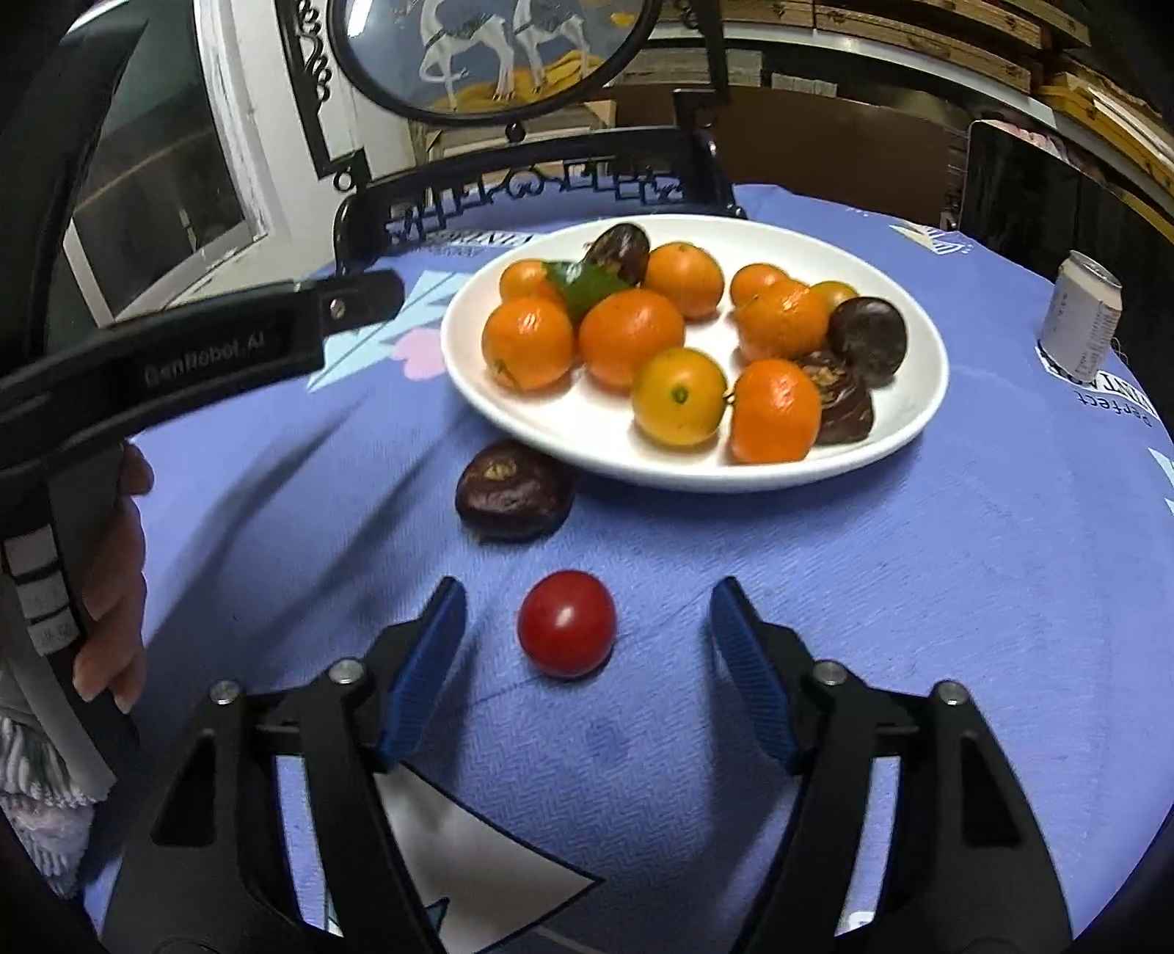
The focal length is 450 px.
Suppose a coordinate system puts the red tomato at (569,614) at a higher x than the dark brown fruit at (866,329). Toward which image side, right or left, does x increase?
left
If this picture were rotated 90 degrees counterclockwise, which of the red tomato at (569,614) or the dark brown fruit at (866,329) would be further left?
the dark brown fruit
A tool is carried from the dark brown fruit at (866,329) straight over to the red tomato at (569,614). Does it head left or right in the picture?
left
